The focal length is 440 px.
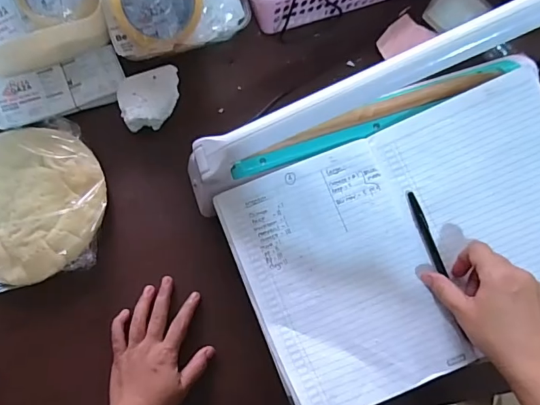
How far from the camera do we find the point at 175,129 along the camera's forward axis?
576mm

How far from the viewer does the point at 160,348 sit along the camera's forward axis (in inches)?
18.79

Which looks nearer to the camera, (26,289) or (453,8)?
(26,289)

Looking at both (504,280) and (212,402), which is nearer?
(504,280)

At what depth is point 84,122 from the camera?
0.564 metres

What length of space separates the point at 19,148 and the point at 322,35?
16.16 inches

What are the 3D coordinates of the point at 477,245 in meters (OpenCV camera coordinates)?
(0.191, 0.040, 0.417)

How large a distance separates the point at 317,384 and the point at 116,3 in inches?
17.03

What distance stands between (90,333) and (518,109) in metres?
0.527

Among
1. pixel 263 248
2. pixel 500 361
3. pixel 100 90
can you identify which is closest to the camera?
pixel 500 361

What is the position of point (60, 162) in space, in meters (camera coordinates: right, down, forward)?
(-0.258, -0.049, 0.537)

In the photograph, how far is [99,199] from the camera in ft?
1.749

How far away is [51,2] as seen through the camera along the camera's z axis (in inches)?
22.90

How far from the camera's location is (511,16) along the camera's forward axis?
1.286ft

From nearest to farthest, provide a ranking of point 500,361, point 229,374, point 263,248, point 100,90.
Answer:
point 500,361 < point 263,248 < point 229,374 < point 100,90

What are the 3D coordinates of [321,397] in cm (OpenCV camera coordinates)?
(4.5, 17.4, 38.9)

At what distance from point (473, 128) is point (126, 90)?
0.402 metres

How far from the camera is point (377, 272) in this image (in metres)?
0.451

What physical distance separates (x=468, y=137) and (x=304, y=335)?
26.4 cm

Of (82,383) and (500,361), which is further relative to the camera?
(82,383)

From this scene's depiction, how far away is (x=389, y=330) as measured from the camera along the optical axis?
16.97 inches

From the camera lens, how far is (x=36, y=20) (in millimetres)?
560

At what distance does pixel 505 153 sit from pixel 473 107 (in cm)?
5.7
